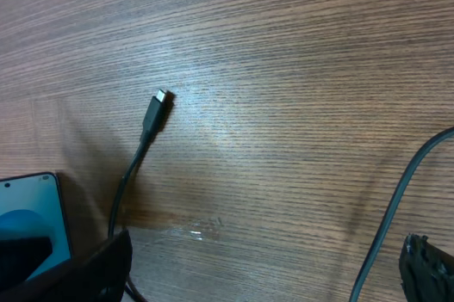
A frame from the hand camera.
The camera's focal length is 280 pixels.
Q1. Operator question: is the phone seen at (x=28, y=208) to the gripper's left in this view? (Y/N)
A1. Y

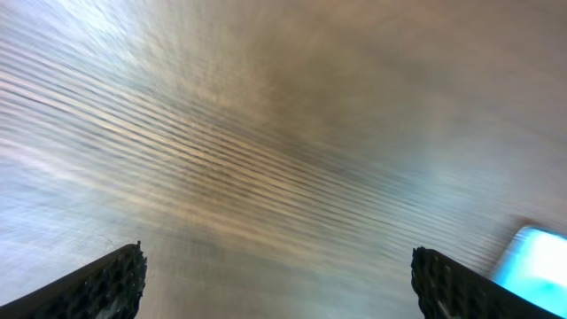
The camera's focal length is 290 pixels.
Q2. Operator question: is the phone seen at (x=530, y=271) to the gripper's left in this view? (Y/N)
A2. N

